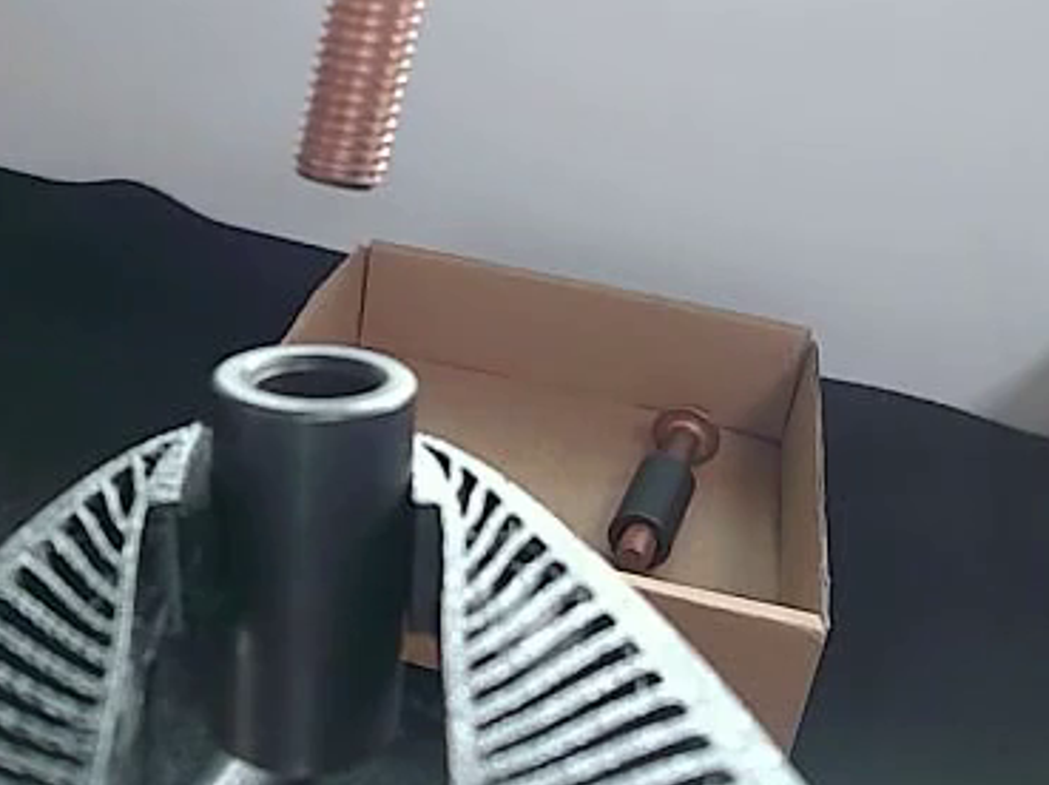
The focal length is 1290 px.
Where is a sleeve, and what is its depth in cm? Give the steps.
Position in the image: (308, 581)
Endpoints: (217, 563), (407, 563)
Span in the image = 407 − 217 = 190 px
Actual span ≈ 1.7 cm
Distance = focal length × actual span ÷ span in the image = 1290 × 1.7 ÷ 190 = 11.5 cm
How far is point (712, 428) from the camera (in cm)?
39.8
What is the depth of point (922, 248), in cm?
44.4
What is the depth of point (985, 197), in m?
0.430
